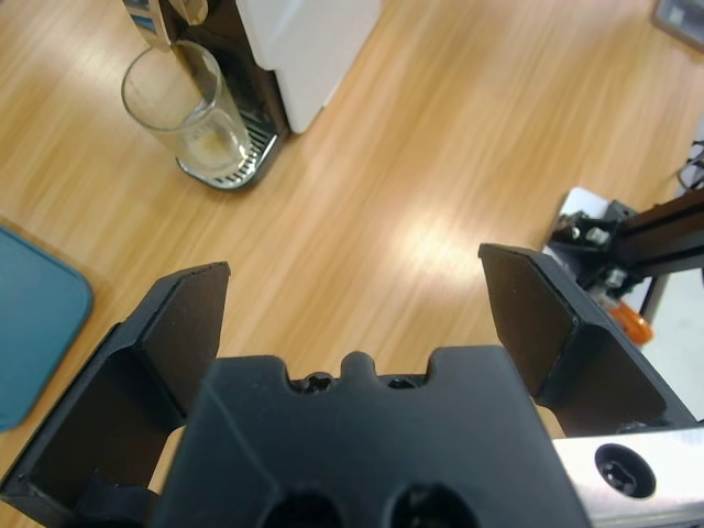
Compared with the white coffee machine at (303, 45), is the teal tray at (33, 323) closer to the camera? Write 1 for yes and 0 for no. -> 0
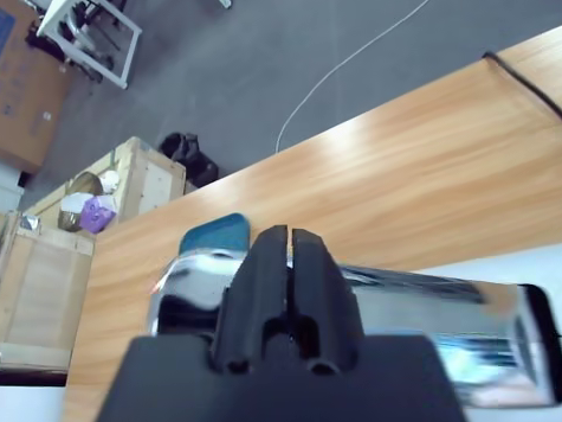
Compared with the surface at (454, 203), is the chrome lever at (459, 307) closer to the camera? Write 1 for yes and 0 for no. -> 1
